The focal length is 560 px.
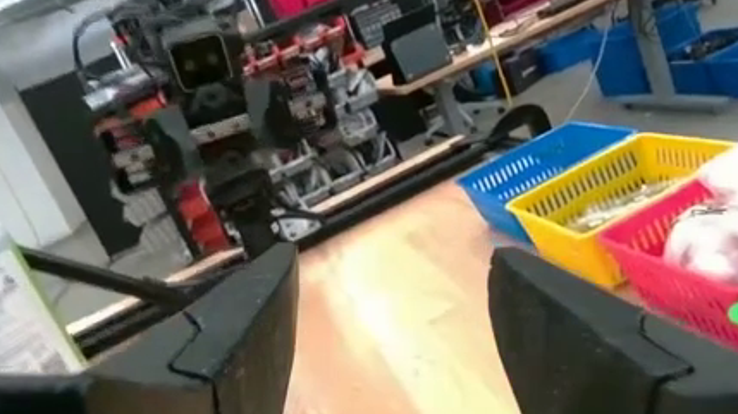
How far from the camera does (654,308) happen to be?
1.271 feet

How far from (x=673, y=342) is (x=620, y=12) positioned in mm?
3447

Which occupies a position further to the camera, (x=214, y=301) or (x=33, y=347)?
(x=33, y=347)

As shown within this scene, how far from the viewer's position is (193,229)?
2.681 metres

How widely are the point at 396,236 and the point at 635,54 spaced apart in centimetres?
286.7

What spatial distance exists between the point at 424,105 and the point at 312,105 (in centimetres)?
303.3

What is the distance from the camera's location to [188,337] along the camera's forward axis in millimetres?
67

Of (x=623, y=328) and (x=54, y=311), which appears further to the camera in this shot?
(x=54, y=311)

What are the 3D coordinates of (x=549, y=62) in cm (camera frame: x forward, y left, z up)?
(399.8, -128.6, 103.9)

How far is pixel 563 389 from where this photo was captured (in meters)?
0.081

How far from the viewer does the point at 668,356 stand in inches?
2.58

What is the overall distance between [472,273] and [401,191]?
0.270 m

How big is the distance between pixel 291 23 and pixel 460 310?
6.395 feet

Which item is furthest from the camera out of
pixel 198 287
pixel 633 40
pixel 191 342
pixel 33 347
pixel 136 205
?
pixel 633 40

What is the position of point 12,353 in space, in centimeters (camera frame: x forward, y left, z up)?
(58.1, 38.2, -15.7)

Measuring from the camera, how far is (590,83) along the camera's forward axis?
141.79 inches

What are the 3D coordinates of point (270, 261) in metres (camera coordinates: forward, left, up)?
(0.096, 0.017, -0.009)

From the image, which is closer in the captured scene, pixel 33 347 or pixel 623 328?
pixel 623 328

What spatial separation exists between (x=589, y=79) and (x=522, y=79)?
473mm

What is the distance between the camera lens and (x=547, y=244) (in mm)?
472

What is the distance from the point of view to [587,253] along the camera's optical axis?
413 mm

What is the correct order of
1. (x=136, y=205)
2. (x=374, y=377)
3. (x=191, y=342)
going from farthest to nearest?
1. (x=136, y=205)
2. (x=374, y=377)
3. (x=191, y=342)

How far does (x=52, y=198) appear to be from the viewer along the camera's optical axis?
4690 millimetres
